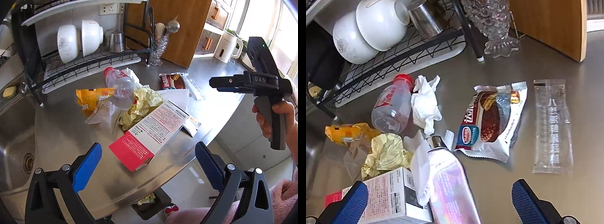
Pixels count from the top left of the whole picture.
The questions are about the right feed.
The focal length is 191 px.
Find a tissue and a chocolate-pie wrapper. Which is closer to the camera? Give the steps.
Tissue: pixel (425, 104), depth ~ 30.3 cm
Chocolate-pie wrapper: pixel (489, 120), depth ~ 22.0 cm
Compare the depths: 22.0 < 30.3
Closer: chocolate-pie wrapper
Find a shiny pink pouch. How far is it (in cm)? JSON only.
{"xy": [455, 194], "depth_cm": 21.4}
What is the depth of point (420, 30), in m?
0.37
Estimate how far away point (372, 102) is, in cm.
42.3
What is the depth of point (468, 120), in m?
0.25
